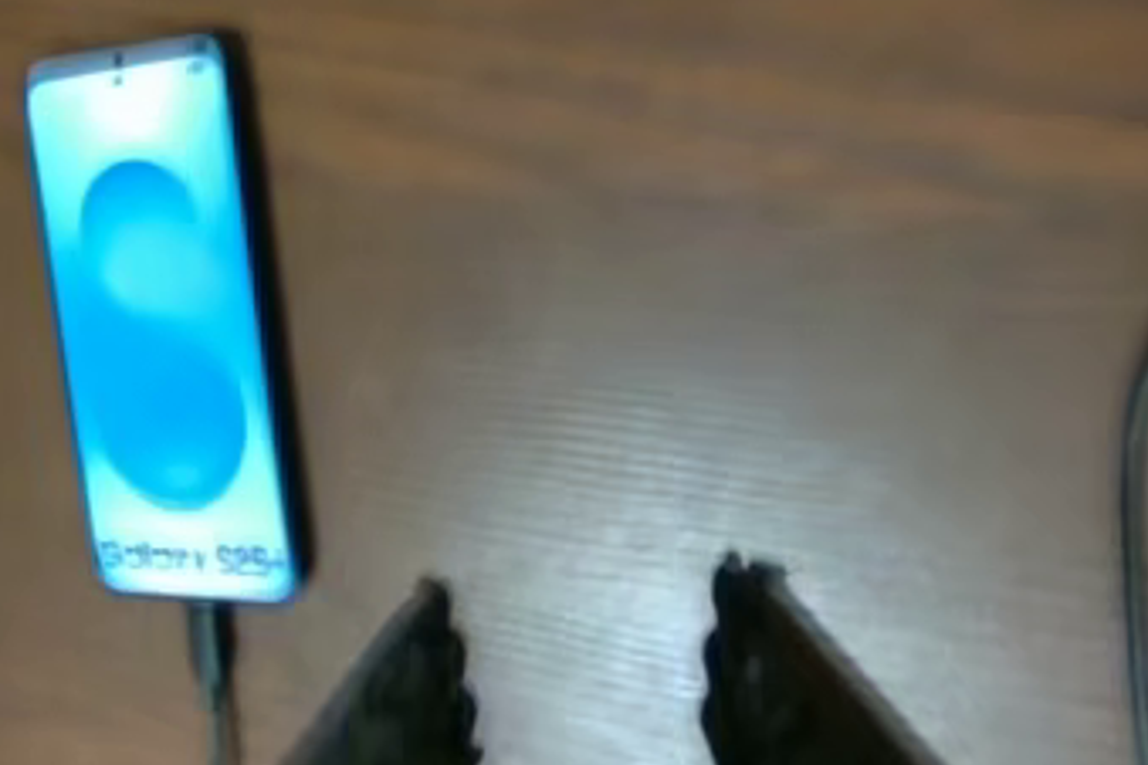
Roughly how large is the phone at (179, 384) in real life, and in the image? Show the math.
Real size ≈ 15.9 cm
Edge pixels: (131, 44), (210, 597)
Apparent size = √((210 - 131)² + (597 - 44)²) = 559 px
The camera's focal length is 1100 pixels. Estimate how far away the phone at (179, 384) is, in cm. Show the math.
Depth = focal length · real size / apparent size = 1100 · 15.9 / 559 = 31.3 cm
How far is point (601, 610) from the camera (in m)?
0.29
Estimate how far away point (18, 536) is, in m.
0.35
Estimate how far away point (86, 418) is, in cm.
32.6
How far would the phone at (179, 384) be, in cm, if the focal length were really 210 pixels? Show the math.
Depth = focal length · real size / apparent size = 210 · 15.9 / 559 = 6.0 cm
